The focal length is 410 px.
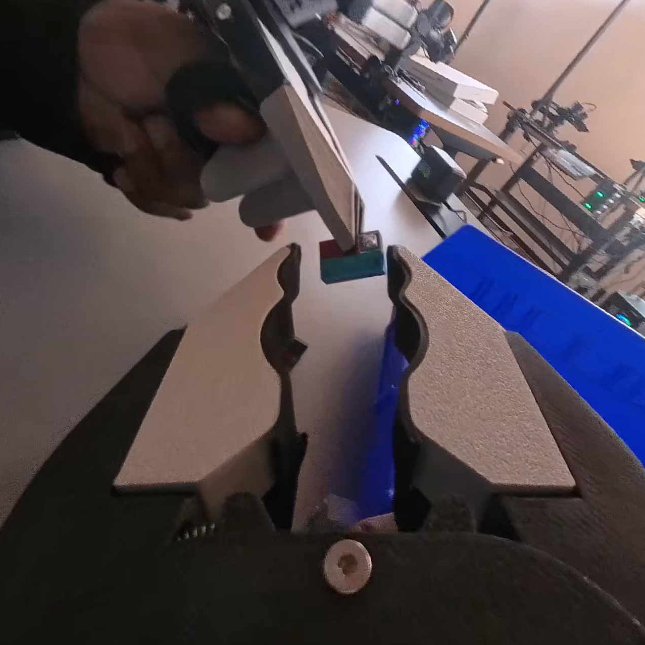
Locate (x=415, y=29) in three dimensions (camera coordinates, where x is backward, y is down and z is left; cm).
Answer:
(-120.6, -94.6, -30.1)

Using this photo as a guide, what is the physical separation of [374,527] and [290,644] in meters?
0.14

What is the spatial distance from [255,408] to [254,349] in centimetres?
1.6

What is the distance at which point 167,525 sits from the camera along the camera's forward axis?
6.2cm

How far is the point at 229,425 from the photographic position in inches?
2.96

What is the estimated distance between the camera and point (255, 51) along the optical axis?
0.15 metres

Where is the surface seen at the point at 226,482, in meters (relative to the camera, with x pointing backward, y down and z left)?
(-0.069, 0.025, 0.015)

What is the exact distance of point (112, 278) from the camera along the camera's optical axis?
0.785ft

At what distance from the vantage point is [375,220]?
473mm

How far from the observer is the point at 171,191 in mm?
211

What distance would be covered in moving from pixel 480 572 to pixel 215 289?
243 millimetres

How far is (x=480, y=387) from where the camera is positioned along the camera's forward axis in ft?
0.27

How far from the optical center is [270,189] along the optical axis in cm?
19.5

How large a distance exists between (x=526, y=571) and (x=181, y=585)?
42mm

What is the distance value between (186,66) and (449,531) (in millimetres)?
188

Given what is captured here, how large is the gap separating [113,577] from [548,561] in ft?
0.18

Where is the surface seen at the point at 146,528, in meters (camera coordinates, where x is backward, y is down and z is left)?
(-0.062, 0.028, 0.024)

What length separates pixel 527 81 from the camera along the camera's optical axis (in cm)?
363.9
